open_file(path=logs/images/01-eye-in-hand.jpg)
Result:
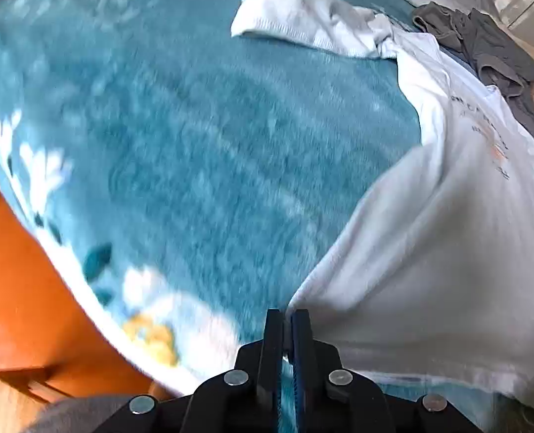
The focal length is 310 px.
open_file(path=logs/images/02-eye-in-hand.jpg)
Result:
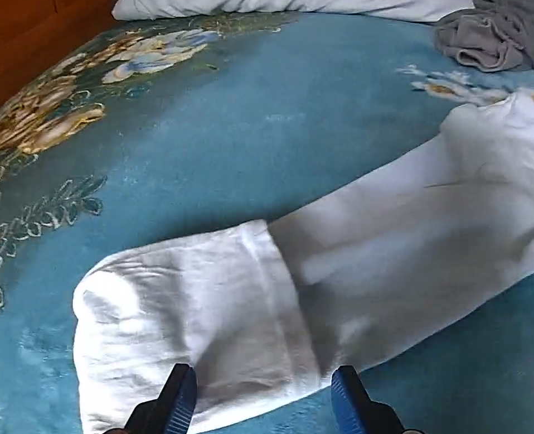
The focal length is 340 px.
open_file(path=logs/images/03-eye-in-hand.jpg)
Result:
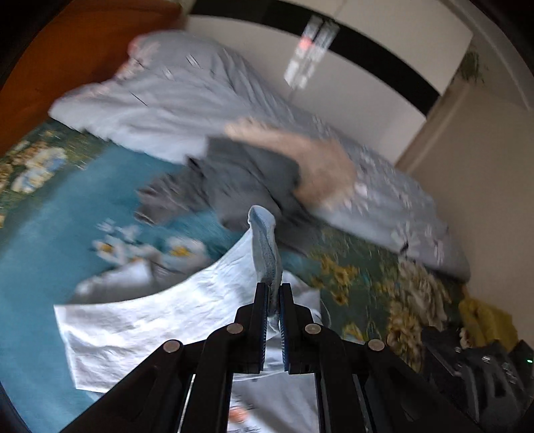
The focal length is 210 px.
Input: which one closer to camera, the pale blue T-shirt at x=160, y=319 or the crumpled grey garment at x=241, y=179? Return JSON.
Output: {"value": "pale blue T-shirt"}
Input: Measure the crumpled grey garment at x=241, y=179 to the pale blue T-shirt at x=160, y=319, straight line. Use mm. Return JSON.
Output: {"value_mm": 250}
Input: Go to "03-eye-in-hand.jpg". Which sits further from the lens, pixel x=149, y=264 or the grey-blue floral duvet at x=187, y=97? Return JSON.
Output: {"value": "grey-blue floral duvet at x=187, y=97"}
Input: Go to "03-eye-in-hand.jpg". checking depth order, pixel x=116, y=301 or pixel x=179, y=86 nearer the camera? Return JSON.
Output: {"value": "pixel x=116, y=301"}
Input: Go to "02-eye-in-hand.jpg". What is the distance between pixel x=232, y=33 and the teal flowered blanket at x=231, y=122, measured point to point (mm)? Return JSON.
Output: {"value_mm": 296}
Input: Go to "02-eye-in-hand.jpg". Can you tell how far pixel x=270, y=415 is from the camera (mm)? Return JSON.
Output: {"value_mm": 113}
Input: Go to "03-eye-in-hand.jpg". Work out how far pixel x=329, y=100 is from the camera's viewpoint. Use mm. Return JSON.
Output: {"value_mm": 1197}
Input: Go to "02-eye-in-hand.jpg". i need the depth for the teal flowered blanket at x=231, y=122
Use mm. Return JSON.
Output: {"value_mm": 269}
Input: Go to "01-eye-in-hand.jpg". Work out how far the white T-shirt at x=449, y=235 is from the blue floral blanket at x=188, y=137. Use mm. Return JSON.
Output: {"value_mm": 166}
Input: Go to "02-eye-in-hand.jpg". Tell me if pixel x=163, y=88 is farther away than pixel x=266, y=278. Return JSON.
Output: {"value": true}
